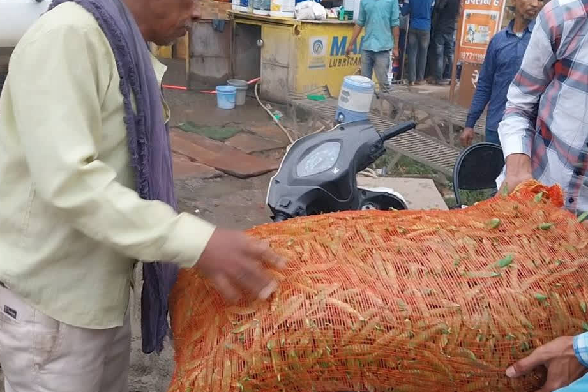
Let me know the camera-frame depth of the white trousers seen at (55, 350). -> approx. 1.87 metres
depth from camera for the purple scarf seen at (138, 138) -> approx. 1.80 metres
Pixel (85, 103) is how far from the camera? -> approx. 1.68 metres
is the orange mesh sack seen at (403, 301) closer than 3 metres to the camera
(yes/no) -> yes
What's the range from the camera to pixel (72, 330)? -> approx. 1.86 metres
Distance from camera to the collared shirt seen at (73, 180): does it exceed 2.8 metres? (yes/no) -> no
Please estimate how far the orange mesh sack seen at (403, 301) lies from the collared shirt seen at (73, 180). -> approx. 0.64 metres
